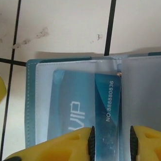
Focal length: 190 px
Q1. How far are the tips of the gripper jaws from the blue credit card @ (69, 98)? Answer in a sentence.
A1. The blue credit card @ (69, 98) is located 0.057 m from the end effector's fingertips.

